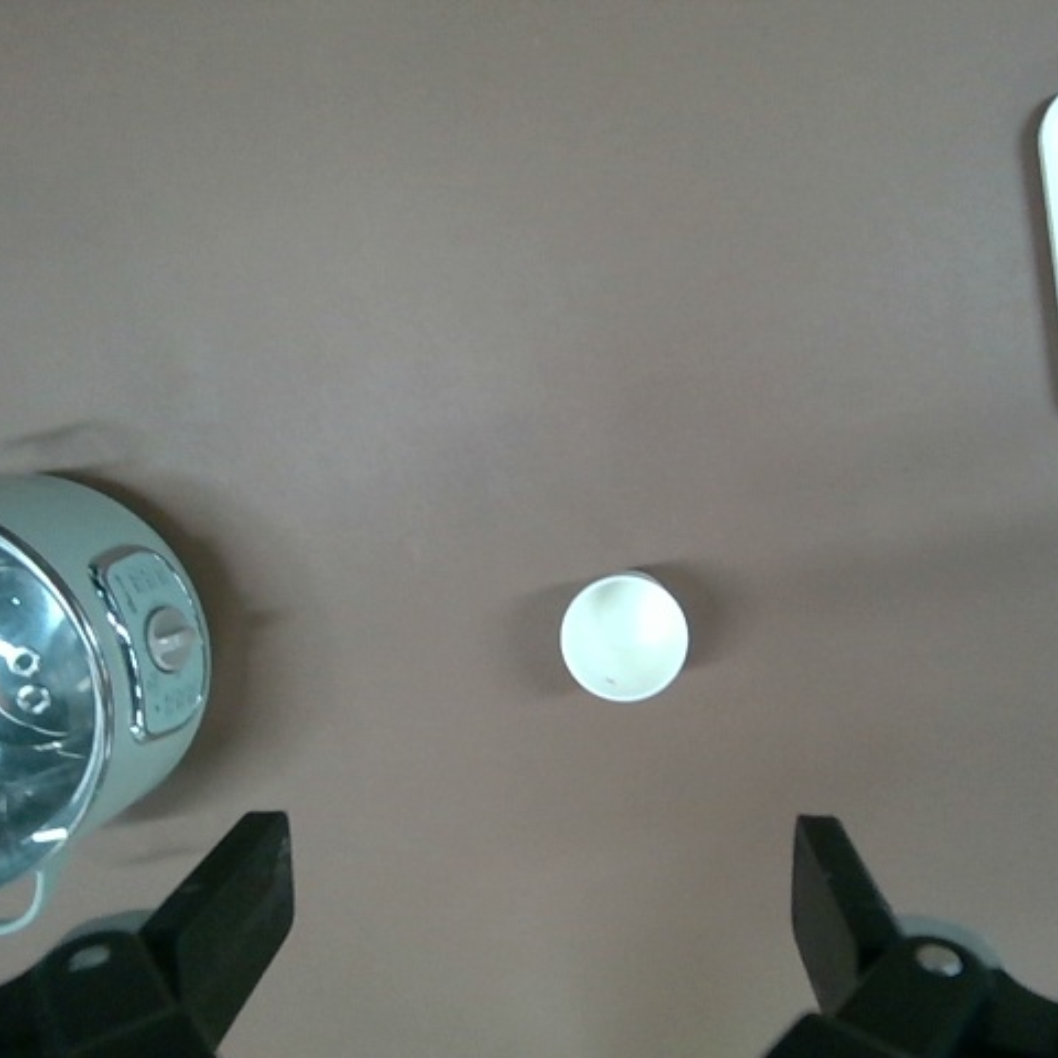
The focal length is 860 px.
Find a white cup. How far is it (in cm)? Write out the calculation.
Pixel: (624, 633)
Endpoints: (579, 593), (669, 683)
Span in pixels = √((669 - 579)² + (683 - 593)²) = 127 px
Real span ≈ 7.9 cm
Distance = focal length × real span / span in pixels = 860 × 7.9 / 127 = 53.5 cm
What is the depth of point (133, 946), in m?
0.114
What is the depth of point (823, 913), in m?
0.129
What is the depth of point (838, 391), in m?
0.572
